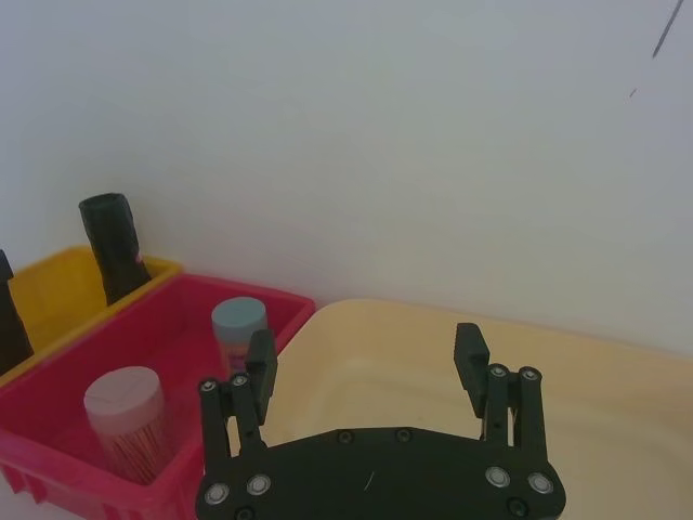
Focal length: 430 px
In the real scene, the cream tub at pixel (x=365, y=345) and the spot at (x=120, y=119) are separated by 36.0cm, point to point.
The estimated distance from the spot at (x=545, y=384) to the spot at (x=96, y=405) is 37.5cm.
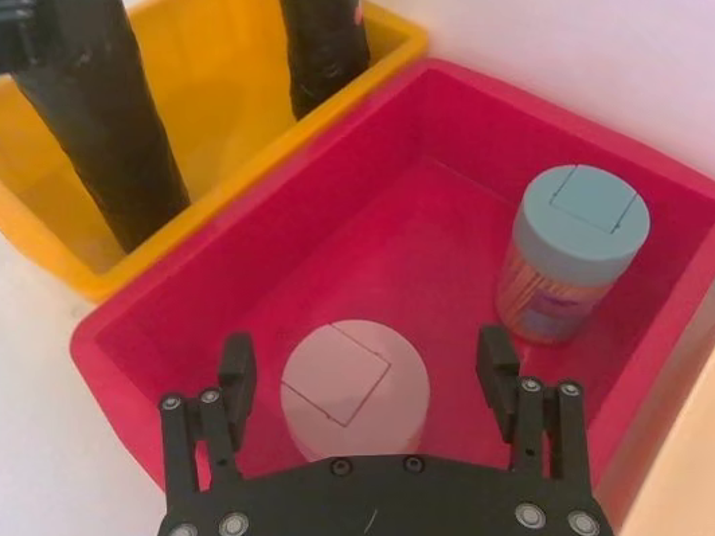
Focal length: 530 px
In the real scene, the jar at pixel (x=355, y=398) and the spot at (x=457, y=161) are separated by 19.9cm, point to point.
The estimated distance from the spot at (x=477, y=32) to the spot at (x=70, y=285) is 24.8cm.
